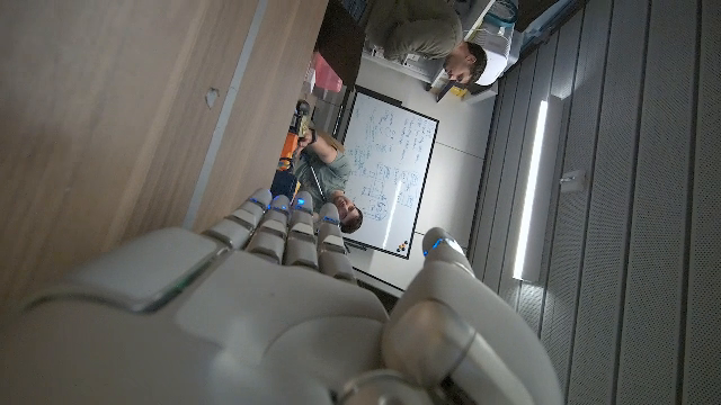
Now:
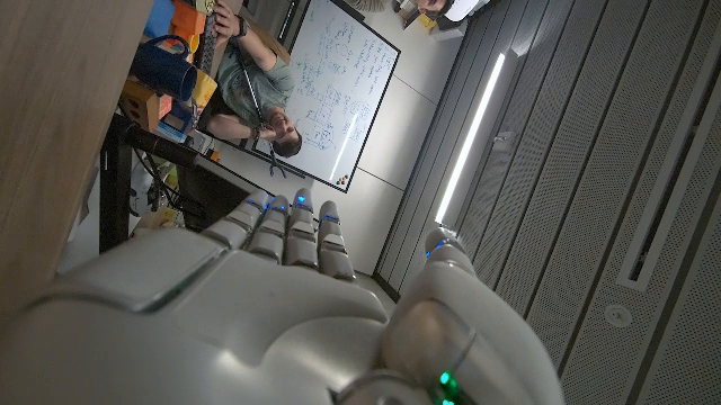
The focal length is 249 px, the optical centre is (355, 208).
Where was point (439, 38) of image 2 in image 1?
[472, 102]
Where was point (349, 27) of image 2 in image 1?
[390, 112]
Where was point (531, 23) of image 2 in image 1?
[566, 67]
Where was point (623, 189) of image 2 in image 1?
out of view
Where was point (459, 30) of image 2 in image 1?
[491, 91]
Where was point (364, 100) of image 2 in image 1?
[412, 169]
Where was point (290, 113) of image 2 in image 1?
[347, 193]
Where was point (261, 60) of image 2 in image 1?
[325, 156]
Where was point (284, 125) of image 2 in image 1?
[345, 206]
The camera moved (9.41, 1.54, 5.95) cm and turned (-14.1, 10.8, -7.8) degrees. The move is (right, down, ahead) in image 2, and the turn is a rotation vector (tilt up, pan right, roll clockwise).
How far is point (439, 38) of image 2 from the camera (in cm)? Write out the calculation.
In image 1: (472, 102)
Lens distortion: small, but non-square pixels can throw off triangulation
Depth by eye ≈ 241.7 cm
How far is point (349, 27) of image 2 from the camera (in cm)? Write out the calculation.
In image 1: (390, 112)
Lens distortion: small, but non-square pixels can throw off triangulation
Depth by eye ≈ 192.3 cm
